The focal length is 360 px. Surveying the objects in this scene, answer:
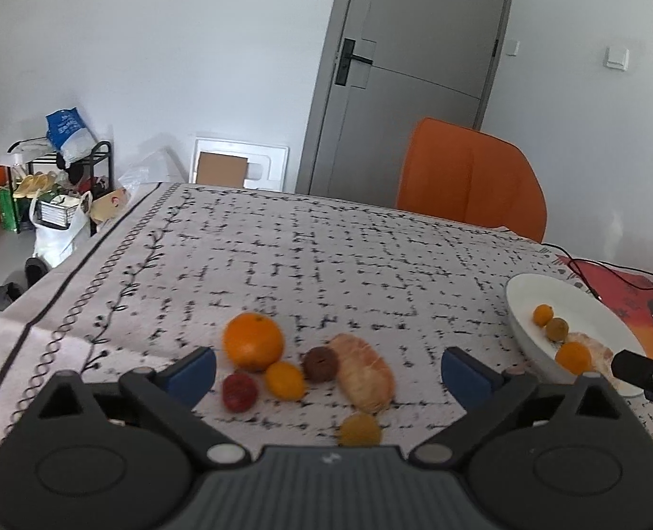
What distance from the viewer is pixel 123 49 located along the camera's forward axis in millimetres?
1298

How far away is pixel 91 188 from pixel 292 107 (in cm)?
108.7

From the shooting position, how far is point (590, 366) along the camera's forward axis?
0.262 m

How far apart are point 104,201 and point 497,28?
2.188 m

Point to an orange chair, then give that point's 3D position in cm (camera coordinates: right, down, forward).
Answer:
(470, 182), at (37.7, -21.7, 86.0)

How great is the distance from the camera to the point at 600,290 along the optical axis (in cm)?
51.2

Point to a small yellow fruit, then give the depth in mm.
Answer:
(360,429), 191 mm

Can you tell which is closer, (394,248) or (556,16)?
(394,248)

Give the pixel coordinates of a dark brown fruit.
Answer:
(321, 364)

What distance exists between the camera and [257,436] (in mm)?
193

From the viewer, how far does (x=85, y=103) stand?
139.9cm

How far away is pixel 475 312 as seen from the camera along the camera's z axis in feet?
1.166

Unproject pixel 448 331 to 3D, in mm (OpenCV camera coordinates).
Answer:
(116, 63, 319)

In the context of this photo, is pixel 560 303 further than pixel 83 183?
No

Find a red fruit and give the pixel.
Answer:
(240,391)

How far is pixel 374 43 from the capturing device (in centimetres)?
143.7

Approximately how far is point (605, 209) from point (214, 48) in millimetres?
1739

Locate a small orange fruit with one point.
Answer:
(285, 379)

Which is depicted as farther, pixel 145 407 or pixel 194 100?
pixel 194 100

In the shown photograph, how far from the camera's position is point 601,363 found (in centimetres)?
28.1

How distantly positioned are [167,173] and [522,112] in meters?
1.636

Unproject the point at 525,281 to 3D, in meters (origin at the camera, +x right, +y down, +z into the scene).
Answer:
(0.233, 0.020, 0.370)
